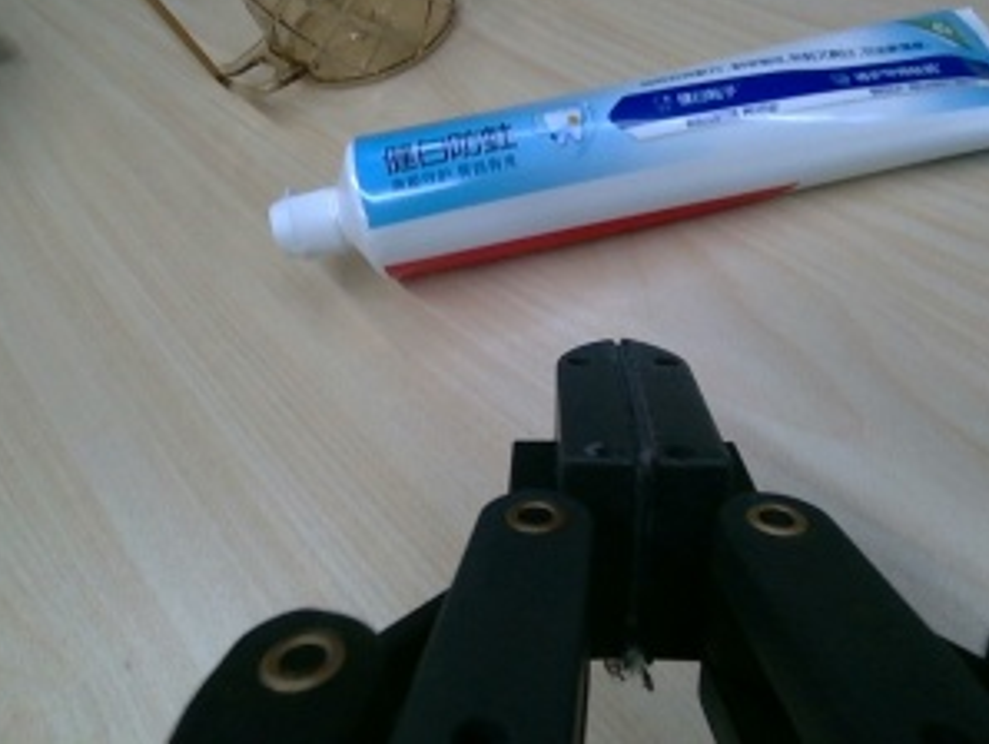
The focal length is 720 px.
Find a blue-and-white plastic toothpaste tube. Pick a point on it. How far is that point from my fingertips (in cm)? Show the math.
Where the fingertips would meet: pixel (600, 387), depth ≈ 11.2 cm
Blue-and-white plastic toothpaste tube: pixel (472, 187), depth ≈ 17.8 cm
Forward = object depth − fingertip depth = 17.8 − 11.2 = 6.6 cm
Right of the fingertips ≈ -2.6 cm
Down from the fingertips ≈ -4.5 cm
Straight-line distance = √(forward² + right² + down²) = √(6.6² + (-2.6)² + (-4.5)²) = 8.4 cm
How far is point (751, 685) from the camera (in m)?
0.064
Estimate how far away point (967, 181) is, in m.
0.187
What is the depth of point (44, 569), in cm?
17.3
